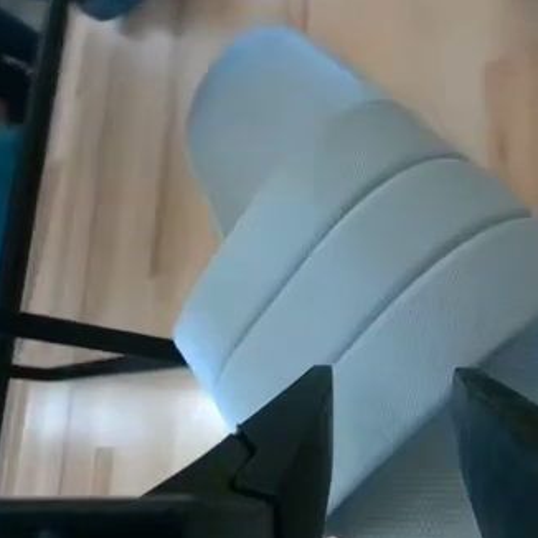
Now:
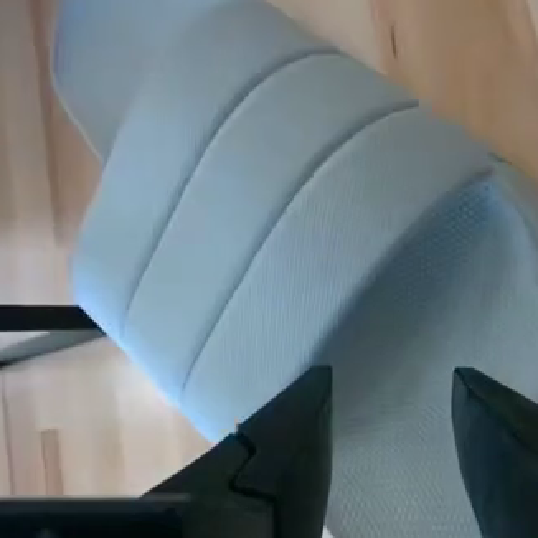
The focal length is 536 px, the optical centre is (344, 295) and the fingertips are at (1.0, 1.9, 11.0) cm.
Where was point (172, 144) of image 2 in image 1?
[296, 225]
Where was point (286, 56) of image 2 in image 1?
[414, 158]
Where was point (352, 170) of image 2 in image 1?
[466, 269]
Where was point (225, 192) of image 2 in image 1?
[339, 276]
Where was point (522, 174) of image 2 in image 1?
out of view
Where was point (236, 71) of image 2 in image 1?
[365, 166]
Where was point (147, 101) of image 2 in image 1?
[276, 185]
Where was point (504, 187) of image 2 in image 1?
out of view
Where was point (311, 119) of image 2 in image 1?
[433, 218]
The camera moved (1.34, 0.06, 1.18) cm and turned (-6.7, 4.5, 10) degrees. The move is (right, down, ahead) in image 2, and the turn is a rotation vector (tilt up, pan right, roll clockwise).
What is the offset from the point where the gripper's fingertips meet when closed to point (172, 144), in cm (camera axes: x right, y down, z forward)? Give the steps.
Match in image 1: (296, 225)
Lens distortion: small
Without the rotation = (296, 225) rotated by (6.7, -4.5, -10) degrees = (234, 173)
Parallax in x = 234 - 172 = 62 px
Pixels from centre = 234 - 344 = -110 px
Depth = (focal length * move right - pixels from centre * move ahead) / parallax = (536 * 1.34 - (-110) * 1.18) / 62 = (718.24 - (-129.8)) / 62 = 848.04 / 62 = 13.7 cm
Right of the camera = (x - centre x) * depth / focal length = (172 - 344) * 13.7 / 536 = -4.4 cm
Down from the camera = (y - centre y) * depth / focal length = (144 - 295) * 13.7 / 536 = -3.9 cm
Offset = (right, down, depth) - fingertips = (-4.4, -3.9, 13.7) - (1.0, 1.9, 11.0) = (-5.4, -5.8, 2.7) cm
Between the fingers? no
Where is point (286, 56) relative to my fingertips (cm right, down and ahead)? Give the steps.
Match in image 1: (414, 158)
Lens distortion: small
Without the rotation = (414, 158) rotated by (6.7, -4.5, -10) degrees = (342, 83)
Parallax in x = 342 - 286 = 56 px
Pixels from centre = 342 - 344 = -2 px
Depth = (focal length * move right - pixels from centre * move ahead) / parallax = (536 * 1.34 - (-2) * 1.18) / 56 = (718.24 - (-2.36)) / 56 = 720.6 / 56 = 12.9 cm
Right of the camera = (x - centre x) * depth / focal length = (286 - 344) * 12.9 / 536 = -1.4 cm
Down from the camera = (y - centre y) * depth / focal length = (56 - 295) * 12.9 / 536 = -5.8 cm
Offset = (right, down, depth) - fingertips = (-1.4, -5.8, 12.9) - (1.0, 1.9, 11.0) = (-2.4, -7.7, 1.9) cm
Between the fingers? no
